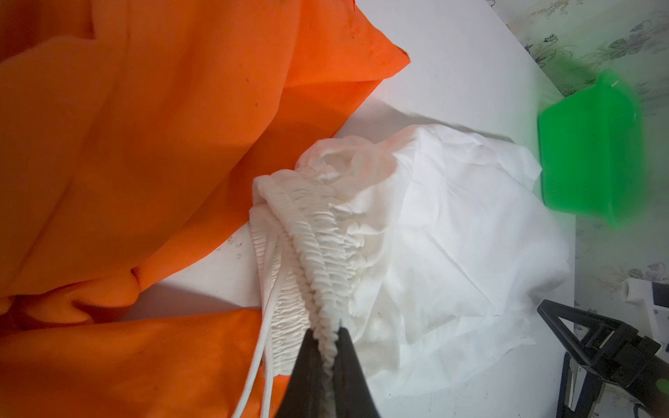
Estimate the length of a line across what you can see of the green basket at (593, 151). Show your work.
Physical size ≈ 21.4 cm
Edge pixels: (588, 87), (596, 216)
Size in the image = √((596 − 588)² + (216 − 87)²) = 129 px
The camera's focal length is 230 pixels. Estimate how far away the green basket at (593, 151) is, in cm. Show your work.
Distance from the camera = focal length × physical size / size in the image = 230 × 21.4 / 129 = 38.2 cm
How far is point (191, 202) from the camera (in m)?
0.120
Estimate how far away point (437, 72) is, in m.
0.313
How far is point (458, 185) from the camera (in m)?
0.307
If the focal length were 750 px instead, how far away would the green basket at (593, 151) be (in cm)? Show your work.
Distance from the camera = focal length × physical size / size in the image = 750 × 21.4 / 129 = 124.4 cm
